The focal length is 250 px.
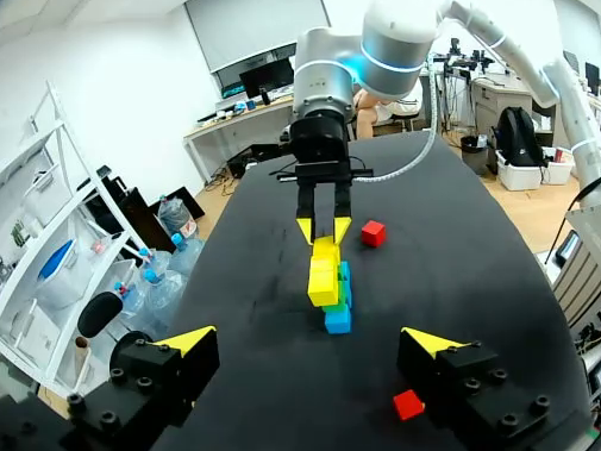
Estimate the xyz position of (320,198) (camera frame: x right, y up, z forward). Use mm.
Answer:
(49, 67, 607)

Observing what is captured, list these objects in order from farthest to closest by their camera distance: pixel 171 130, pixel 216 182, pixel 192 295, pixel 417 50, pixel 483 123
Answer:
pixel 216 182
pixel 171 130
pixel 483 123
pixel 192 295
pixel 417 50

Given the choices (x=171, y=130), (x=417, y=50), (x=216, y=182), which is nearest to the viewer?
(x=417, y=50)

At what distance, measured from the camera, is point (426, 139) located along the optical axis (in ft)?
2.304

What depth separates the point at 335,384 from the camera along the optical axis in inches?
10.43

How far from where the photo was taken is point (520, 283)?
0.874 feet

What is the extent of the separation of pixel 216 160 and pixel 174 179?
0.907 meters

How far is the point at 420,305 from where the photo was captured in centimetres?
31.4

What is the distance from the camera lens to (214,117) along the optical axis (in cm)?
283.1

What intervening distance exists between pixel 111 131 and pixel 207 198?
54.35 inches

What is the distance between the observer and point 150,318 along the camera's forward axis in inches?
44.10

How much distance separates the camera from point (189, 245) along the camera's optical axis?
4.428ft

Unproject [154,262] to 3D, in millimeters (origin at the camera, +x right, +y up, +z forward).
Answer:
(-884, -210, 1316)

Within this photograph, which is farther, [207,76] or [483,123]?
[207,76]

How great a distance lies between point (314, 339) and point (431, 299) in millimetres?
178

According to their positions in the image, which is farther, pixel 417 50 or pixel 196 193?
pixel 196 193

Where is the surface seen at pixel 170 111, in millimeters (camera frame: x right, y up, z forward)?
(-1476, 1319, 2372)

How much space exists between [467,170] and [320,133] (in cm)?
46.4

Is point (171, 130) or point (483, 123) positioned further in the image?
point (171, 130)

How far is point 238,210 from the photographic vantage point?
0.685 metres

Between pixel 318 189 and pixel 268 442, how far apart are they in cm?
55.9

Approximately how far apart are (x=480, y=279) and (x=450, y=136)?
8.770ft

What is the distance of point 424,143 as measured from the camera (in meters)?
0.686
